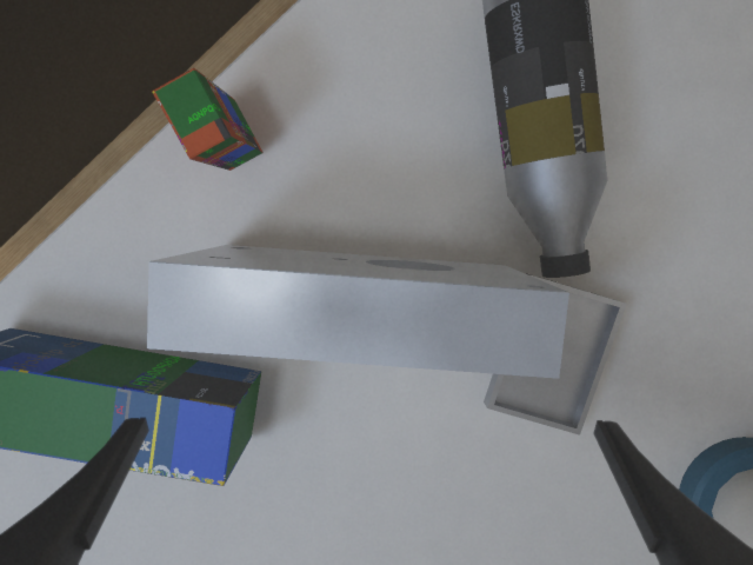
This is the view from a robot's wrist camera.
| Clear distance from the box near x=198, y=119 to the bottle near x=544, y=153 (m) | 0.15 |
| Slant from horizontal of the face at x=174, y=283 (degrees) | 0 |
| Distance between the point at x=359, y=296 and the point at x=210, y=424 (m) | 0.14 |
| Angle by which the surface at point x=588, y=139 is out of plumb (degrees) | 63 |
